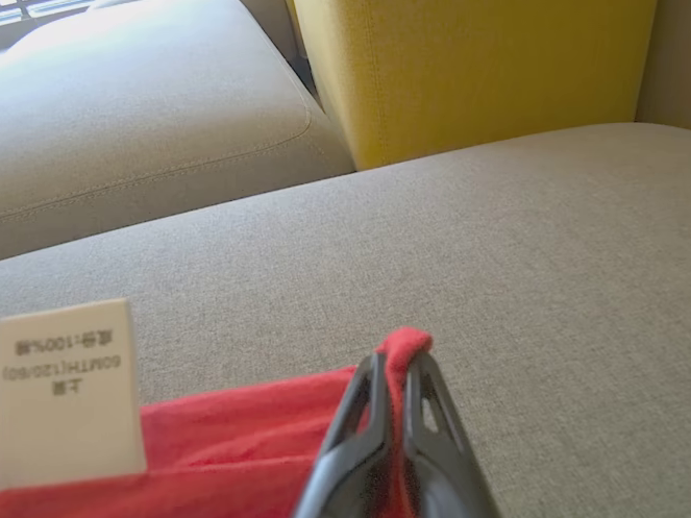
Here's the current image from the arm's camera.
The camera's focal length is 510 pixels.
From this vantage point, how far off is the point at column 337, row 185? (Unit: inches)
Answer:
The camera is 15.4 inches from the point at column 337, row 185.
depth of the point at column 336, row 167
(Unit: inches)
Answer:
I'd say 24.3 inches.
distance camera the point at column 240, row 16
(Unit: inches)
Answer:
Somewhere near 43.6 inches.
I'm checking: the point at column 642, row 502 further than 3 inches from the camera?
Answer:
yes
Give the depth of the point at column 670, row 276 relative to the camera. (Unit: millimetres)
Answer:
Depth: 236 millimetres.
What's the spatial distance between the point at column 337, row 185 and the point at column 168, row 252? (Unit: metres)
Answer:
My estimate is 0.131 metres.
